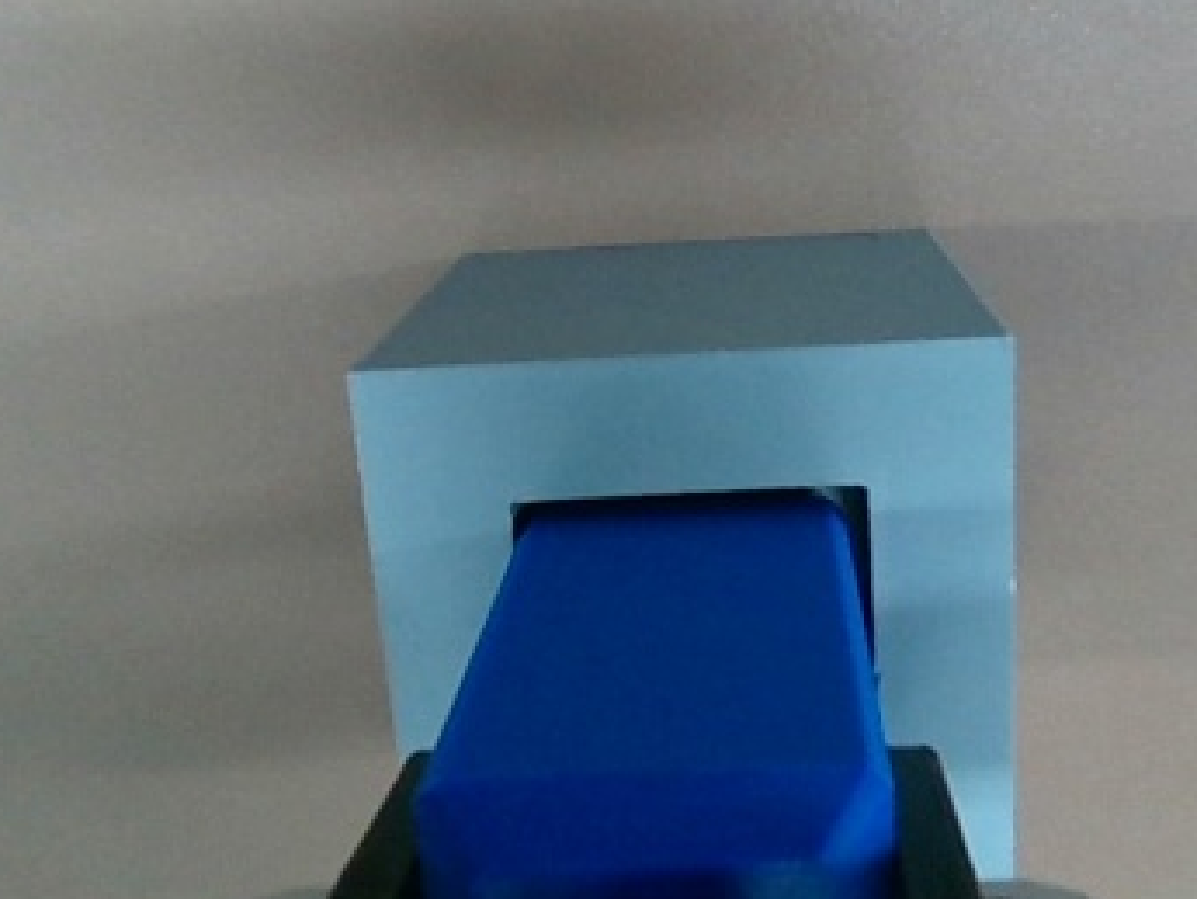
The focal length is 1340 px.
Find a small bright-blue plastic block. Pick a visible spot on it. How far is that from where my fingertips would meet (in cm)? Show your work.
Where the fingertips would meet: pixel (684, 781), depth: about 15.5 cm
Small bright-blue plastic block: pixel (657, 831), depth: about 12.6 cm
Ahead = object depth - fingertip depth = 12.6 - 15.5 = -2.9 cm
Right of the fingertips: about -0.1 cm
Down from the fingertips: about -0.5 cm
Distance = sqrt(ahead^2 + right^2 + down^2) = sqrt((-2.9)^2 + (-0.1)^2 + (-0.5)^2) = 2.9 cm
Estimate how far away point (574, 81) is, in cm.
24.7
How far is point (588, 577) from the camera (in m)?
0.171
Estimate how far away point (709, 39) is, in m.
0.246
